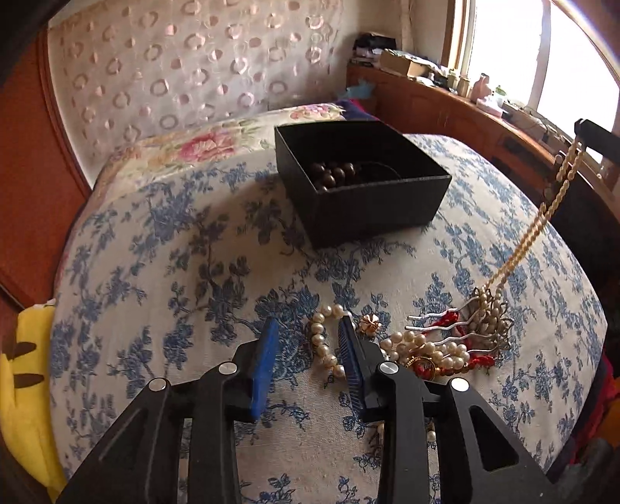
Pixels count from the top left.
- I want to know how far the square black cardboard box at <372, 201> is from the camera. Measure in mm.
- 164 millimeters
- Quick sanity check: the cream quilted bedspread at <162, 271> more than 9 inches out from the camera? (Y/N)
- N
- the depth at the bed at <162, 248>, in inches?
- 7.5 inches
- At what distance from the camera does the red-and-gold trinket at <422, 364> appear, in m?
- 0.127 meters
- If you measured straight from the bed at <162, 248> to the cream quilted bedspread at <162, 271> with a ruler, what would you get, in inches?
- 1.1 inches
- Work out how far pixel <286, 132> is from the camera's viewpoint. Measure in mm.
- 217 millimeters
